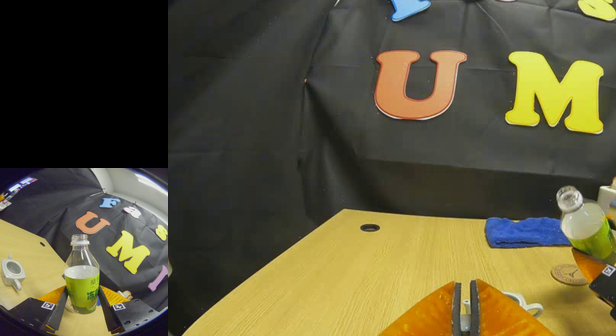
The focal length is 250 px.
### What's the distance from my viewpoint to the spot at pixel (541,66) (cm)?
About 65.0 cm.

### How far into the scene is the round wooden coaster @ (569,274), counting from the camera (cm)?
About 32.7 cm.

### Estimate the camera's range to the spot at pixel (272,289). Use cm.
About 33.1 cm.

### Please compute the straight-line distance between the round wooden coaster @ (569,274) and the spot at pixel (509,108). Use cm.
About 58.5 cm.

### Could you estimate how far the spot at pixel (311,73) is from the camera (cm)?
About 86.6 cm.

### Camera distance of the spot at pixel (465,159) (cm)?
About 72.5 cm.

